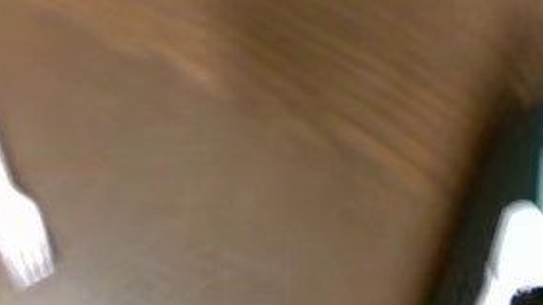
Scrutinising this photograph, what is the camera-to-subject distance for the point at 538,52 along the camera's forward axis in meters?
0.439

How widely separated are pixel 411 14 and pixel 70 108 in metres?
0.236

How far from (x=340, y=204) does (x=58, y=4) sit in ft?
0.734

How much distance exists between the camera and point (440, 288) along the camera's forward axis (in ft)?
1.331

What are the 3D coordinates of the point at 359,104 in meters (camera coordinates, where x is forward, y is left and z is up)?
(0.416, -0.057, 0.032)

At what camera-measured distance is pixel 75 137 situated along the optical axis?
15.14 inches

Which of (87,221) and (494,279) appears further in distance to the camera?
(494,279)

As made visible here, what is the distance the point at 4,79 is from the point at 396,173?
25.9 centimetres

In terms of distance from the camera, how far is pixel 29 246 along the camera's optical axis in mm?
373

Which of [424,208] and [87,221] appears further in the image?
[424,208]

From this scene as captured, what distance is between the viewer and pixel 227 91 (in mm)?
403

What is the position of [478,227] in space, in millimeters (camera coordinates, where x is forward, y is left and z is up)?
(394, -124, -44)

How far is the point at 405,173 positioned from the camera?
0.416 metres

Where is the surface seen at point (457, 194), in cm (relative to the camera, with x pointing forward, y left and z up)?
(42.1, -11.9, -2.6)

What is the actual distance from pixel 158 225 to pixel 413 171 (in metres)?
0.168

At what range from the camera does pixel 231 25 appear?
40.7 cm

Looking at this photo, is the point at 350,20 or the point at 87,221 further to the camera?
the point at 350,20

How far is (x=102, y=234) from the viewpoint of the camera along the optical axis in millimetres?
382

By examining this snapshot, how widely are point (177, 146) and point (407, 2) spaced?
0.184 metres

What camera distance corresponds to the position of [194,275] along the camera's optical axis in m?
0.389

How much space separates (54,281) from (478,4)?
333 millimetres
